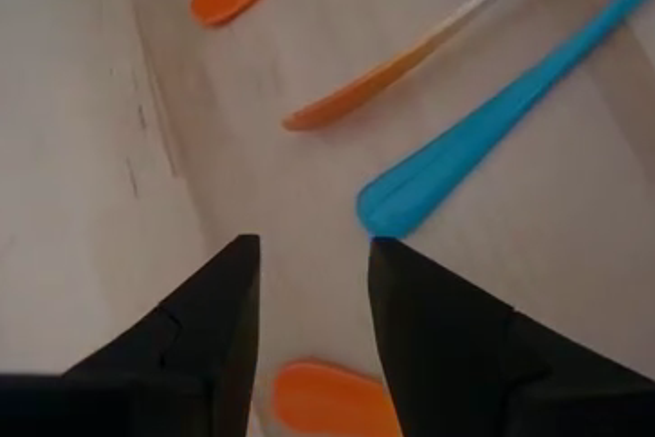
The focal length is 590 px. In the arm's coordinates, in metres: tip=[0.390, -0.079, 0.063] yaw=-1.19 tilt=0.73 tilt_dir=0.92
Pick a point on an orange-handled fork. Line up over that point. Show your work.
Orange-handled fork: pixel (352, 96)
Where the gripper would land: (403, 290)
Error right in the picture ~ -0.010 m
Error up in the picture ~ 0.056 m
Picture right, in the arm's axes = (cos(yaw), sin(yaw)) = (cos(-1.19), sin(-1.19)) = (0.372, -0.928)
Picture up, in the arm's axes = (-sin(yaw), cos(yaw)) = (0.928, 0.372)
Move = error right * picture right + error up * picture up = -0.010 * (0.372, -0.928) + 0.056 * (0.928, 0.372) = (0.048, 0.030) m
New position = tip + move = (0.390, -0.079) + (0.048, 0.030) = (0.438, -0.049) m
Distance to move = sqrt(0.048**2 + 0.030**2) = 0.057 m
Lined up already (within 0.02 m)? 0.057 >= 0.02, so no
